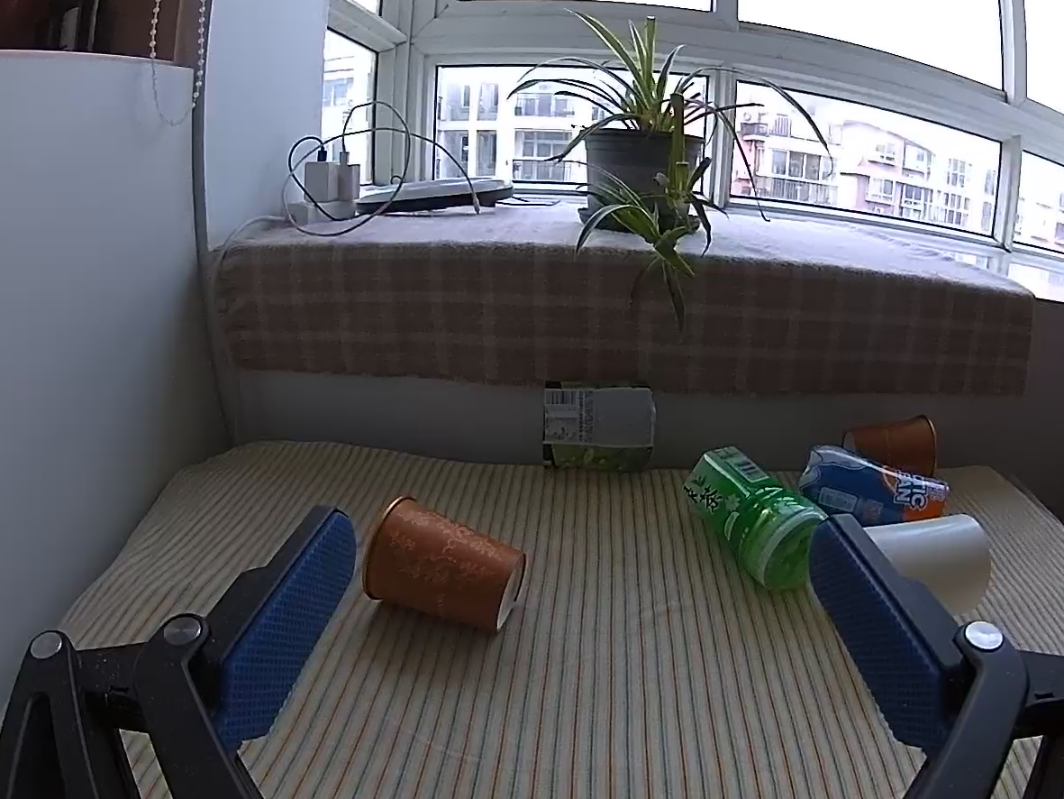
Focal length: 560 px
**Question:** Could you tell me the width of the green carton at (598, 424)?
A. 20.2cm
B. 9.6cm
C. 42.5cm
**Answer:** B.

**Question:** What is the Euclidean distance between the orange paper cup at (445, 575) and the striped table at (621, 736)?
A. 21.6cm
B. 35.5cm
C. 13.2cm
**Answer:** C.

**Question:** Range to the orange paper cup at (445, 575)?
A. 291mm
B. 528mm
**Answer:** A.

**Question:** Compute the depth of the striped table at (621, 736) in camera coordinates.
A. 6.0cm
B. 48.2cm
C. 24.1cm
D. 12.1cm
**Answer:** C.

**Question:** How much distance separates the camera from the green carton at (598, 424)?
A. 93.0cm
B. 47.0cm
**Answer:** B.

